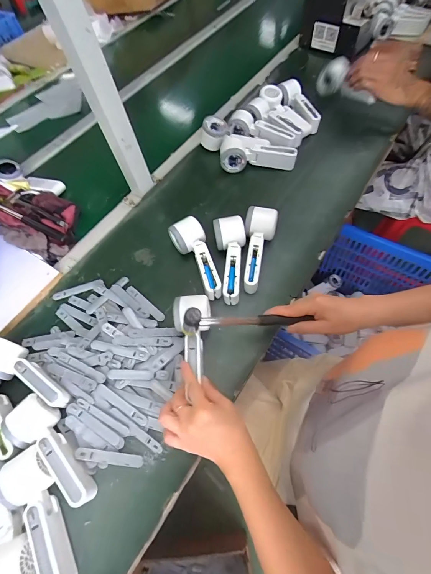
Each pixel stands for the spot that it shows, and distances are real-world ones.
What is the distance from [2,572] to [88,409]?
0.188 meters

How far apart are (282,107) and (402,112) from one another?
0.938 feet

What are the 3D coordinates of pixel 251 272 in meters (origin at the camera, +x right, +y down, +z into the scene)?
(0.061, -0.025, 0.486)

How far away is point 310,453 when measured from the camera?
0.933 ft

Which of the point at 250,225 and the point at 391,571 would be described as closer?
the point at 391,571

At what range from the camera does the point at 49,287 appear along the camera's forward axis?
21.70 inches

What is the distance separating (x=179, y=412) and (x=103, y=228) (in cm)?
43.6

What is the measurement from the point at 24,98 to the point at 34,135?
0.391 feet

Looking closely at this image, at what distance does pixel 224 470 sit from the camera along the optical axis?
13.99 inches

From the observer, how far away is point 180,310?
0.468 meters

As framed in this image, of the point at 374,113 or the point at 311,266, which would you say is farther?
the point at 374,113

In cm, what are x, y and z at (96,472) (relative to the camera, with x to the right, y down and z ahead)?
(-16.8, 26.2, 40.1)

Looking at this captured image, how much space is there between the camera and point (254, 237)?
51.1 cm

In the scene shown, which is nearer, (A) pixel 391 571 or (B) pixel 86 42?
(A) pixel 391 571

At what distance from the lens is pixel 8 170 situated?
26.57 inches

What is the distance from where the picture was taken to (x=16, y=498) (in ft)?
1.199

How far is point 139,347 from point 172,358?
5.8 cm

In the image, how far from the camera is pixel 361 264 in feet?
3.598

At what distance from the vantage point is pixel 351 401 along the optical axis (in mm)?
288

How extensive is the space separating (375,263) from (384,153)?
1.567ft

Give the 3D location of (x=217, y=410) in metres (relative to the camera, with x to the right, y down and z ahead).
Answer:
(0.002, 0.159, 0.364)

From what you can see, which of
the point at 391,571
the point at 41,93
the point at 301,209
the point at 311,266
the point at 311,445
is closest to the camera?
the point at 391,571

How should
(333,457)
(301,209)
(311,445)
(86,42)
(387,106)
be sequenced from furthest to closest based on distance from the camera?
1. (387,106)
2. (301,209)
3. (86,42)
4. (311,445)
5. (333,457)
